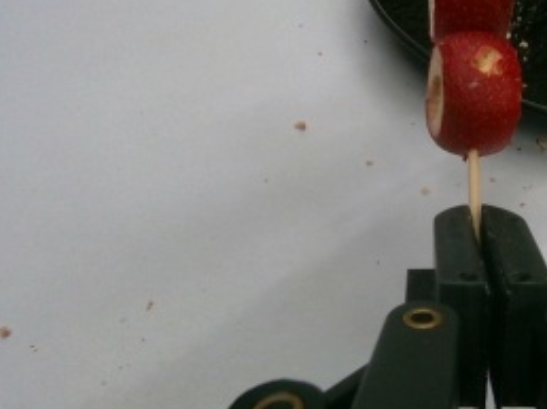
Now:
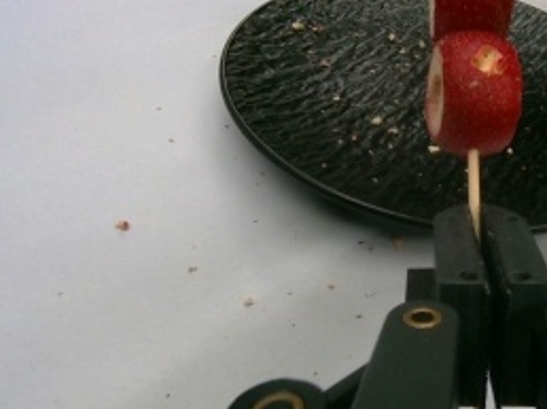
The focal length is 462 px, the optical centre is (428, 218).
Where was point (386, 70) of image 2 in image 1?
out of view
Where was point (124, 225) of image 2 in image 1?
[300, 126]
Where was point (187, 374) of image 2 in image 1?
[387, 246]
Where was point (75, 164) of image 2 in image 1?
[242, 73]
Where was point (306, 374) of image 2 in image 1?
hidden
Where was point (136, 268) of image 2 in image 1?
[321, 161]
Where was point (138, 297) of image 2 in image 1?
[330, 185]
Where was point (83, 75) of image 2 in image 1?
out of view
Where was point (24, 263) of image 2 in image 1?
[228, 156]
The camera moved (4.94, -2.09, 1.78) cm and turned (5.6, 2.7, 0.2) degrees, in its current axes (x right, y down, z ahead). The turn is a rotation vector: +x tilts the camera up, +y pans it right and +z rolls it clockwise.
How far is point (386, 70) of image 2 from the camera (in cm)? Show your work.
Match in image 1: out of view, so can't triangulate
Estimated depth ≈ 23.8 cm
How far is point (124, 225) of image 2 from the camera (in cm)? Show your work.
Match in image 1: (300, 126)
Lens distortion: small
With the camera's turn undone = (300, 126) rotated by (-5.6, -2.7, -0.2) degrees = (278, 172)
Parallax in x = 278 - 124 = 154 px
Pixels from centre = 278 - 428 = -150 px
Depth = (focal length * move right - pixels from centre * move ahead) / parallax = (462 * 4.94 - (-150) * 1.78) / 154 = (2282.28 - (-267)) / 154 = 2549.28 / 154 = 16.6 cm
